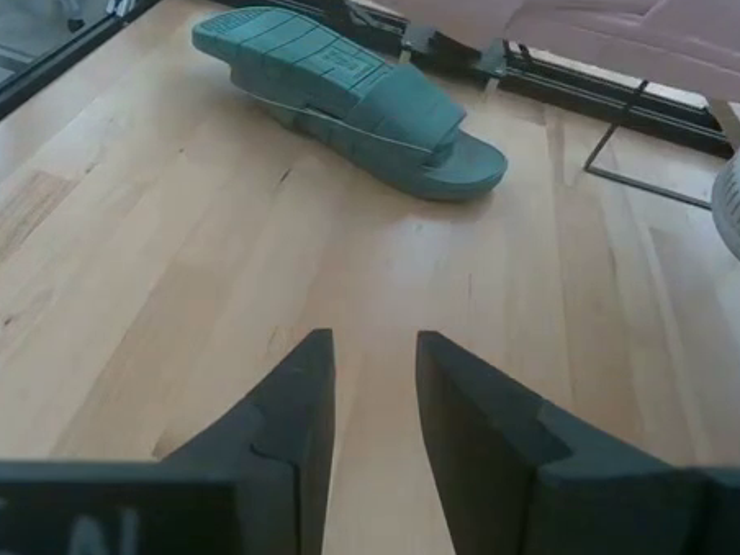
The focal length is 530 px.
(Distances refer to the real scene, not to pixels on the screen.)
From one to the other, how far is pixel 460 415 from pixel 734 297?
512 mm

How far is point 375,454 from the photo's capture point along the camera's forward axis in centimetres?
30.1

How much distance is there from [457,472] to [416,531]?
0.220 m

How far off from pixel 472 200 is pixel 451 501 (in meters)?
0.424

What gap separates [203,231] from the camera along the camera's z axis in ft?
1.241

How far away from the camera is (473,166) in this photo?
48.4 centimetres

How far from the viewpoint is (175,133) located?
44.6 centimetres

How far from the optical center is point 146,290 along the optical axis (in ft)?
1.086

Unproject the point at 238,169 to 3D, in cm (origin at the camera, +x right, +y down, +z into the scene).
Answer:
(-11.0, -9.0, 43.6)

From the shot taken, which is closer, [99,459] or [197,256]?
[99,459]

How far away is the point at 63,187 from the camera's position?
37.0 centimetres

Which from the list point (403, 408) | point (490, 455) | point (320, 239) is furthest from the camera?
point (320, 239)

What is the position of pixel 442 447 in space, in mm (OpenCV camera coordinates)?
(12, 28, 90)

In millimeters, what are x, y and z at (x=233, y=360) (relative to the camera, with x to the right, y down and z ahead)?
(-83, 50, 314)

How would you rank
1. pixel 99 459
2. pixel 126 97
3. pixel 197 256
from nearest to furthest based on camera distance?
pixel 99 459 → pixel 197 256 → pixel 126 97

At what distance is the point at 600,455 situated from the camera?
6.3cm

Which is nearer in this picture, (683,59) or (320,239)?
(683,59)

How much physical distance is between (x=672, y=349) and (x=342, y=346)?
26.1cm

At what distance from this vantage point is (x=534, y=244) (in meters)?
0.471

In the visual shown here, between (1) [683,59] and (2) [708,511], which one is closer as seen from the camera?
(2) [708,511]

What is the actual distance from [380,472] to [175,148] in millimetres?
307

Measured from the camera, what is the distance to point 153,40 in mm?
543

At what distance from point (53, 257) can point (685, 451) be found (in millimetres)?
431
